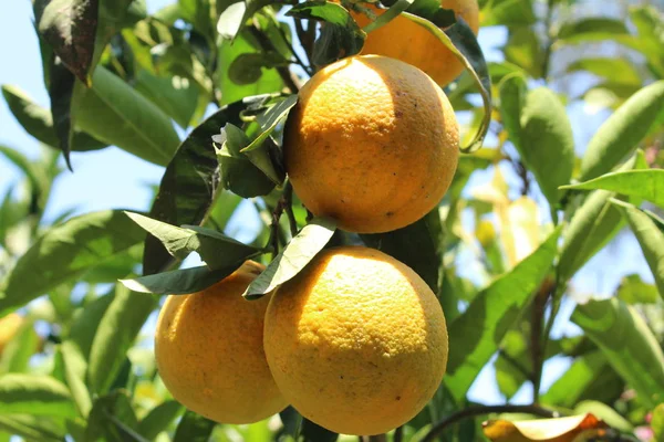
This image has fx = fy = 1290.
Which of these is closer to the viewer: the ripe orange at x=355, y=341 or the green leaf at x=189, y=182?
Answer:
The ripe orange
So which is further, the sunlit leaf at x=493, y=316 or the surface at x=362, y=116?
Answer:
The sunlit leaf at x=493, y=316
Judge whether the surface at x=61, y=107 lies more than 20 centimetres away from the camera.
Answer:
Yes
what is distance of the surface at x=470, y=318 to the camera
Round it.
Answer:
Approximately 65 centimetres
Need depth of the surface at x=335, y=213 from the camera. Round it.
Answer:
Approximately 53 centimetres
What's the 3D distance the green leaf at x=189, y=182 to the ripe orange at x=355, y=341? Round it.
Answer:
Approximately 14 centimetres
